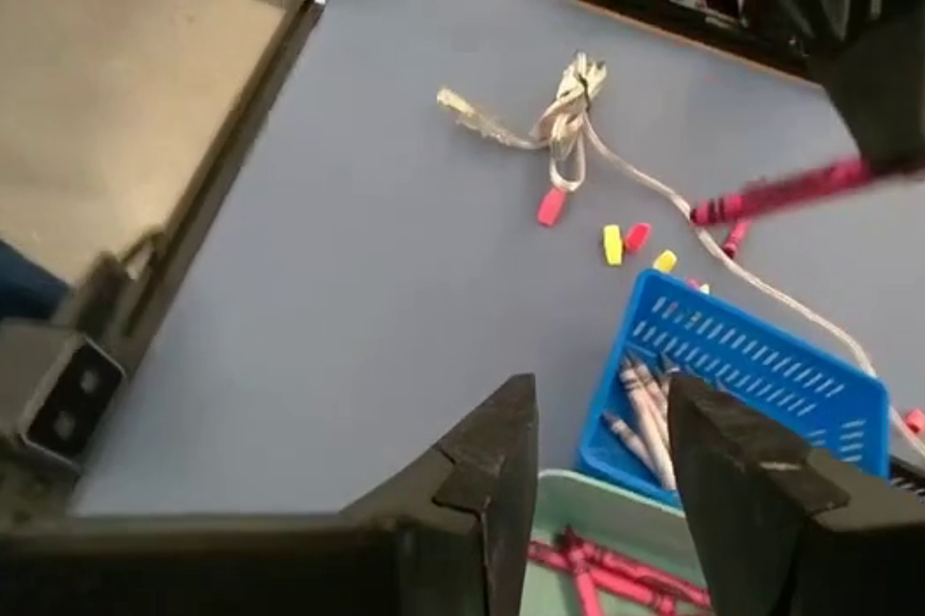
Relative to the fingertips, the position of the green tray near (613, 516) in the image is lower.
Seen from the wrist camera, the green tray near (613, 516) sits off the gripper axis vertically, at 12.1 cm down.
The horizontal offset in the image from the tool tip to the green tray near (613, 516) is 1.8 cm right.
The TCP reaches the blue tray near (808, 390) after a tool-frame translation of 13.6 cm right, 10.0 cm down and 19.5 cm forward.
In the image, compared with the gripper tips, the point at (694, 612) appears lower.
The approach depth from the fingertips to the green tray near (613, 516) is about 11.4 cm.
